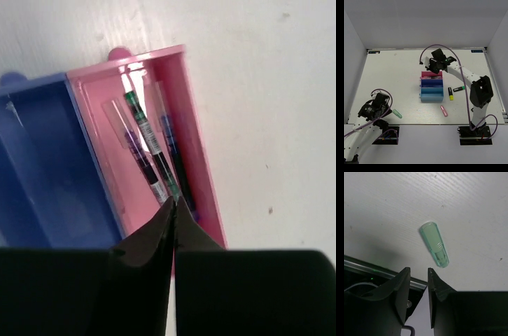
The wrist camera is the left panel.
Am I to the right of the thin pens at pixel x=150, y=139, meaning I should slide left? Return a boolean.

True

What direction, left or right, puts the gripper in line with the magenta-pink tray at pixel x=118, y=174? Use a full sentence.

In the photo, the magenta-pink tray at pixel x=118, y=174 is found to the left of the gripper.

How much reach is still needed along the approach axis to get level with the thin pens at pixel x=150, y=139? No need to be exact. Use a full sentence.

The approach-axis offset between the TCP and the thin pens at pixel x=150, y=139 is 10 centimetres.

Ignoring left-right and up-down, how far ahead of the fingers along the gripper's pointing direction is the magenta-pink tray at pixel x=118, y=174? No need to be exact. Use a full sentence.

Along where the gripper points, the separation between its tips and the magenta-pink tray at pixel x=118, y=174 is 8 centimetres.

